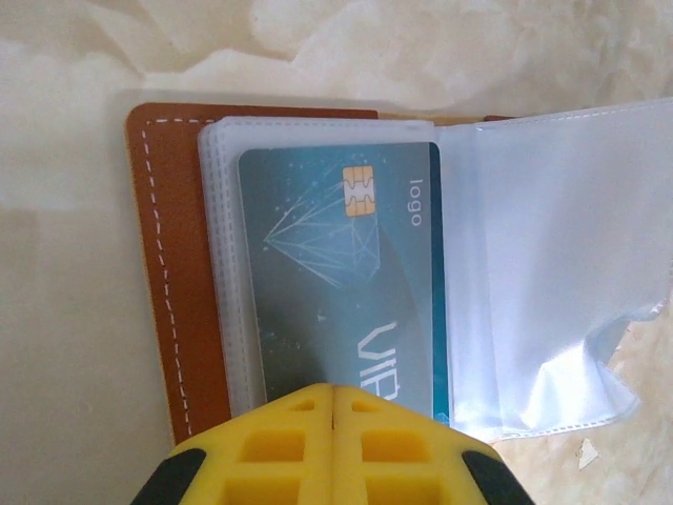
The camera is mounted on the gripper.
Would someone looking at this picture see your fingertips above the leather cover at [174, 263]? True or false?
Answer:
False.
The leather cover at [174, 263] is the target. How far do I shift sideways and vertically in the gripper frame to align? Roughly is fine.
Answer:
The sideways and vertical offset from the gripper's axis to the leather cover at [174, 263] is 3 centimetres left and 3 centimetres up.
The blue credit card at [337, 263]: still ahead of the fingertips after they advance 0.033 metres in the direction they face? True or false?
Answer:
False.
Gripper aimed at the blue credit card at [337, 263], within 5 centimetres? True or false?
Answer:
True.
